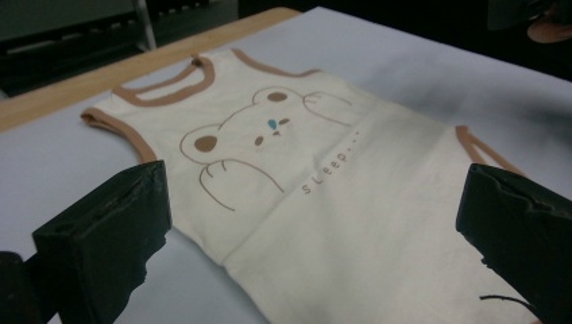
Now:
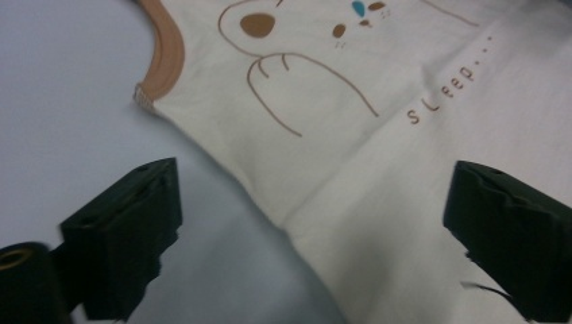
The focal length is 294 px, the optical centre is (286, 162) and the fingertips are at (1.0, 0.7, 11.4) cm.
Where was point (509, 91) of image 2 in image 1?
[368, 164]
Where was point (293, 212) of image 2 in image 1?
[229, 255]
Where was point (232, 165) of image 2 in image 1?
[191, 232]
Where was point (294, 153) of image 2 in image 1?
[230, 221]
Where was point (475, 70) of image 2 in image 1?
[347, 154]
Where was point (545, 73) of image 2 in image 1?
[392, 150]
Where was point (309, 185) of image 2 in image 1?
[239, 239]
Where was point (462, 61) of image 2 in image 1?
[339, 149]
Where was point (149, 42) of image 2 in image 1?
[134, 162]
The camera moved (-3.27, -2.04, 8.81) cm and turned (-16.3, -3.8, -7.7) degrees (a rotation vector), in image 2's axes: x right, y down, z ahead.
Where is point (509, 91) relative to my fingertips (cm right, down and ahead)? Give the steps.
Same point in image 1: (368, 164)
Lens distortion: small
Without the rotation = (368, 164) rotated by (16.3, 3.8, 7.7) degrees = (398, 91)
Disparity in x = 398 - 509 = -111 px
Pixels from centre = 398 - 286 = 112 px
Depth = (focal length * move right - pixels from centre * move ahead) / disparity = (294 * (-3.27) - 112 * 8.81) / (-111) = (-961.38 - 986.72) / (-111) = -1948.1 / (-111) = 17.6 cm
Right of the camera: about 13.5 cm
Down from the camera: about -4.3 cm
Offset = (right, down, depth) - fingertips = (13.5, -4.3, 17.6) - (1.0, 0.7, 11.4) = (12.5, -5.0, 6.2) cm
Between the fingers? no
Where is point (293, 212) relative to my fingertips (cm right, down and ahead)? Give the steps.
Same point in image 1: (229, 255)
Lens distortion: small
Without the rotation = (229, 255) rotated by (16.3, 3.8, 7.7) degrees = (245, 161)
Disparity in y = 161 - 212 = -51 px
Pixels from centre = 161 - 162 = -1 px
Depth = (focal length * move down - pixels from centre * move ahead) / disparity = (294 * (-2.04) - (-1) * 8.81) / (-51) = (-599.76 - (-8.81)) / (-51) = -590.95 / (-51) = 11.6 cm
Right of the camera = (x - centre x) * depth / focal length = (293 - 286) * 11.6 / 294 = 0.3 cm
Down from the camera = (y - centre y) * depth / focal length = (212 - 162) * 11.6 / 294 = 2.0 cm
Offset = (right, down, depth) - fingertips = (0.3, 2.0, 11.6) - (1.0, 0.7, 11.4) = (-0.7, 1.3, 0.2) cm
Between the fingers? maybe
